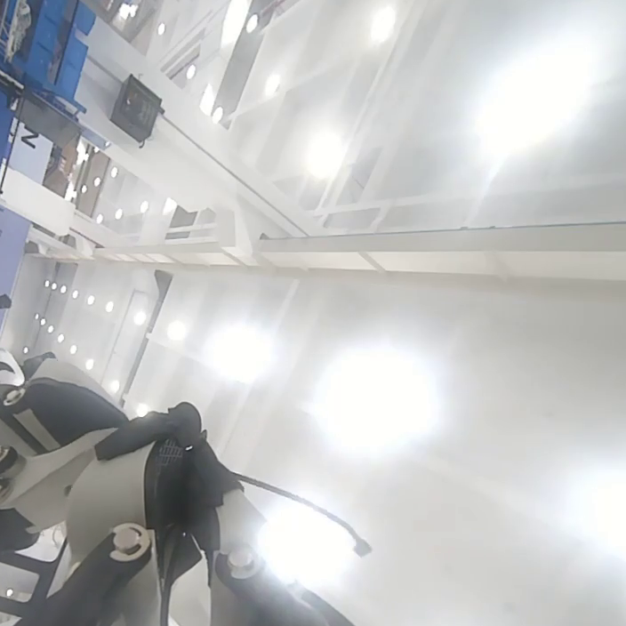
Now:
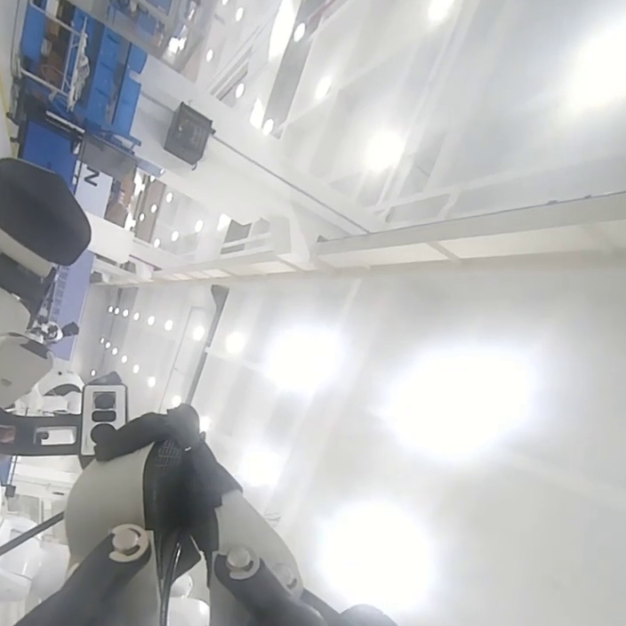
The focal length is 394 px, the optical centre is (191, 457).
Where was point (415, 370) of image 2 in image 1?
[343, 371]
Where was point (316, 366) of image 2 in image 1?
[254, 361]
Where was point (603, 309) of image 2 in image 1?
[498, 328]
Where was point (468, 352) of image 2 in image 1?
[388, 358]
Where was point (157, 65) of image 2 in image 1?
[106, 30]
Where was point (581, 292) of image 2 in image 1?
[481, 312]
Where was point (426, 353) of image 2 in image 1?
[353, 356]
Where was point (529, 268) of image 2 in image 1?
[442, 286]
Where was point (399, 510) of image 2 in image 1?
[323, 501]
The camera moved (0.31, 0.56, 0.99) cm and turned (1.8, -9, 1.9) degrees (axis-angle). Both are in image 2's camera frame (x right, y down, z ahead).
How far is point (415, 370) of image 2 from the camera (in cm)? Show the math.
Match in image 1: (343, 371)
Lens distortion: small
With the camera's turn undone = (343, 371) rotated by (-1.8, 9, -1.9) degrees = (415, 371)
Shift in y = 371 − 370 = 1 px, too small to triangulate
Depth by eye ≈ 269.1 cm
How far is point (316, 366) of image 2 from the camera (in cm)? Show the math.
Match in image 1: (254, 361)
Lens distortion: small
With the camera's turn undone = (254, 361) rotated by (-1.8, 9, -1.9) degrees = (316, 368)
Shift in y = 368 − 366 = 2 px, too small to triangulate
Depth by eye ≈ 357.7 cm
